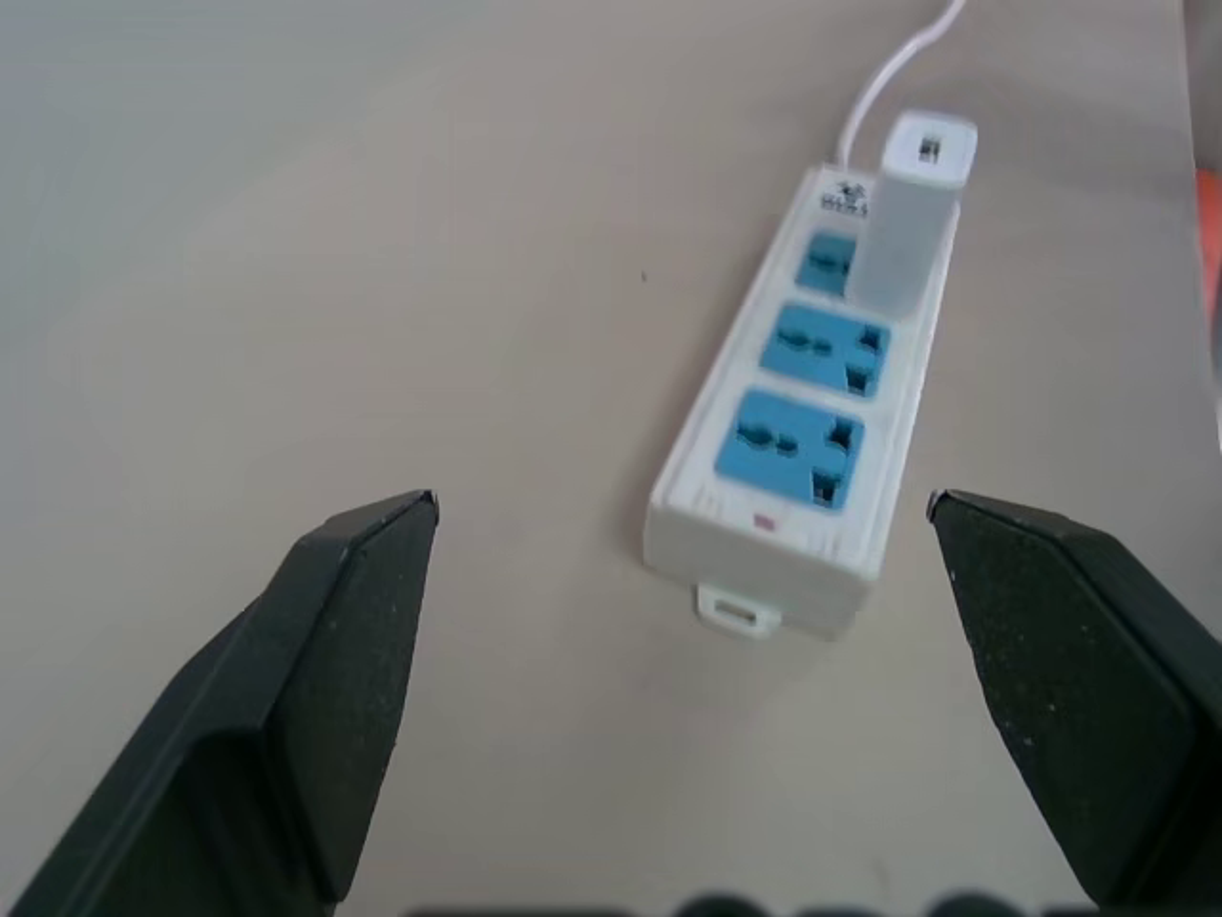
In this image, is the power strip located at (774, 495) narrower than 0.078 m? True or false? True.
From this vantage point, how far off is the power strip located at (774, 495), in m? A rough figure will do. 0.19 m.
